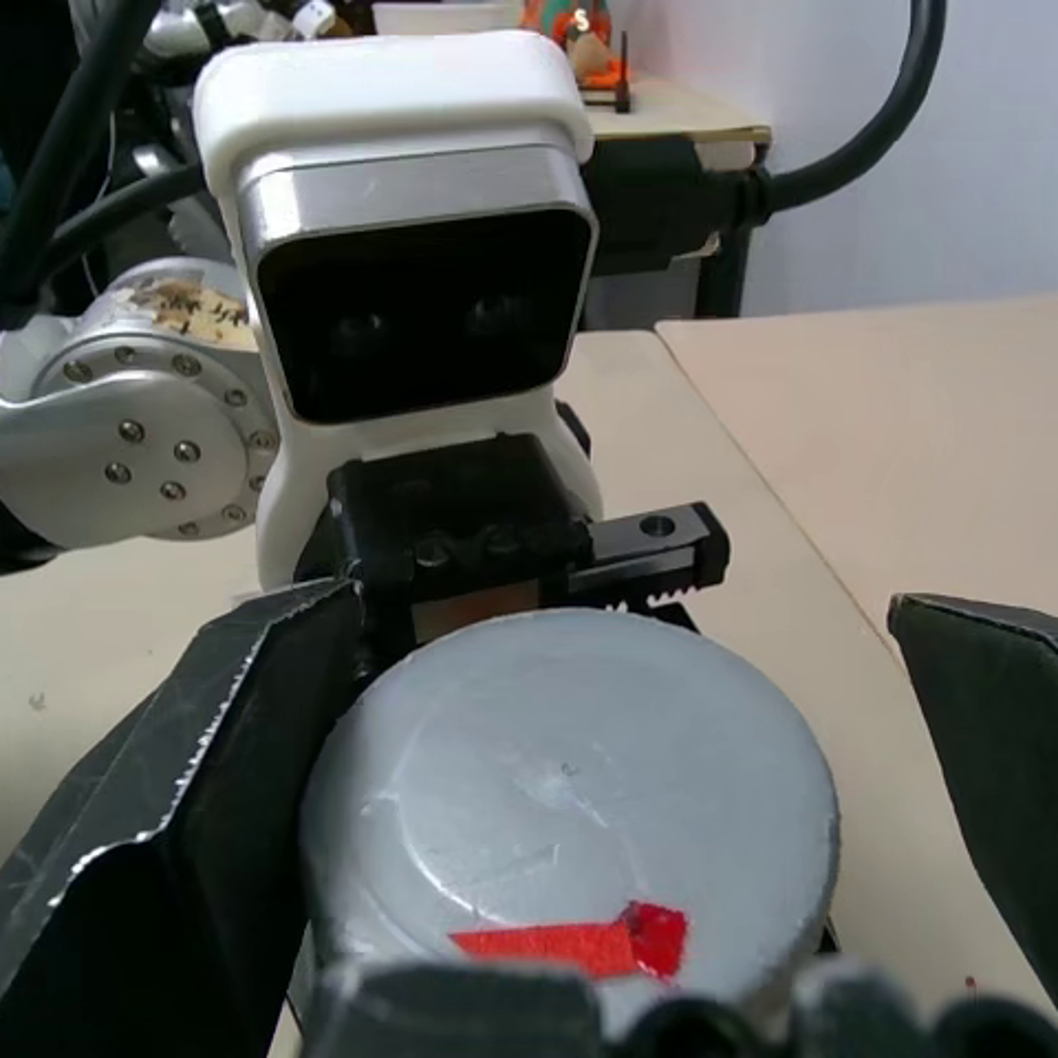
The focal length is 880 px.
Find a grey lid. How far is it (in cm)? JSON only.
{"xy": [558, 765], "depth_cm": 8.1}
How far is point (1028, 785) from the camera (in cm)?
7.6
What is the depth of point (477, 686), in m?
0.089
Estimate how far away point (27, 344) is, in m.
0.185
